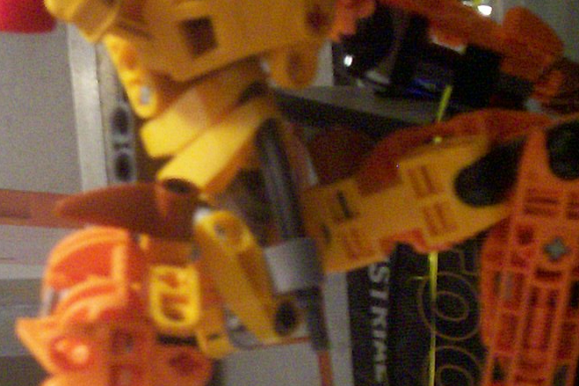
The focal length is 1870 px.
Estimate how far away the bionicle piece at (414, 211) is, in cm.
35.6
